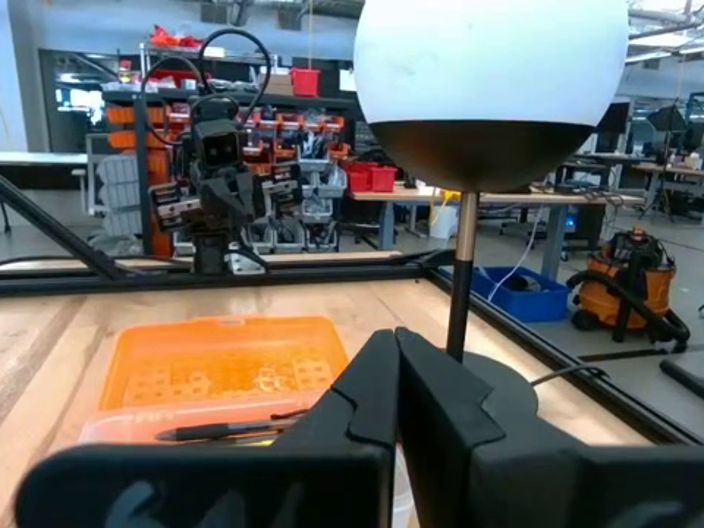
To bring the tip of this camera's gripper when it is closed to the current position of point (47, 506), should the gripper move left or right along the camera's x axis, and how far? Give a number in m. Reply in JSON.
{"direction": "left", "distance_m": 0.033}

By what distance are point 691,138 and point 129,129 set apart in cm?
539.0

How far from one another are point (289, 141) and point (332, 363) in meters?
1.891

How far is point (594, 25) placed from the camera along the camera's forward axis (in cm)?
28.6

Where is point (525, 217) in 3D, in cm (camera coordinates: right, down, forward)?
(165.0, -43.9, 452.5)

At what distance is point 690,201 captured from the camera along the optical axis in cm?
519.0

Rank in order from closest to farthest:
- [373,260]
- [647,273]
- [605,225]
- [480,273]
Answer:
[373,260]
[647,273]
[480,273]
[605,225]

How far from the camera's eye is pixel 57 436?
1.214ft

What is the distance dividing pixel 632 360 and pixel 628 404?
225.5 cm

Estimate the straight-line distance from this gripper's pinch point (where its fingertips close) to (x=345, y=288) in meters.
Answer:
0.639

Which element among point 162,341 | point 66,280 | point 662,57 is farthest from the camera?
point 662,57

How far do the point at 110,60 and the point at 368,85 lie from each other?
4.793 meters

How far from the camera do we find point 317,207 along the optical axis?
2.249m

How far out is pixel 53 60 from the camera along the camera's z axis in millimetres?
4142

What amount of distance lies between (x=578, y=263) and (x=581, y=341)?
3.944 ft

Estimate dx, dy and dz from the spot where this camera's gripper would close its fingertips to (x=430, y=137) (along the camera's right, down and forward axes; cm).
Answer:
(4.3, -10.4, 21.0)

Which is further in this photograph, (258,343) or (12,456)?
(258,343)

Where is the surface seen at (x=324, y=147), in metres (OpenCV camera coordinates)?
(-0.128, -0.545, 2.225)

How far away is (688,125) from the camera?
16.111 feet

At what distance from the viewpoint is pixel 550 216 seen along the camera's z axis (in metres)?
3.125

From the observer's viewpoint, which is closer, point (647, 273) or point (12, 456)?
point (12, 456)

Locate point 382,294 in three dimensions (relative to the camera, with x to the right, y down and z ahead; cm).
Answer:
(4.6, 4.6, 72.6)

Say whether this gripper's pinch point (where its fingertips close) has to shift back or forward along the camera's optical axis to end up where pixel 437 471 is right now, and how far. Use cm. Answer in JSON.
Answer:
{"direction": "back", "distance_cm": 3.8}

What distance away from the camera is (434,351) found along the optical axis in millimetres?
91

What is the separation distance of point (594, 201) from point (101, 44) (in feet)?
14.136

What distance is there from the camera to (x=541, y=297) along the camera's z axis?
106.31 inches

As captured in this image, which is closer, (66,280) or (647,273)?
(66,280)
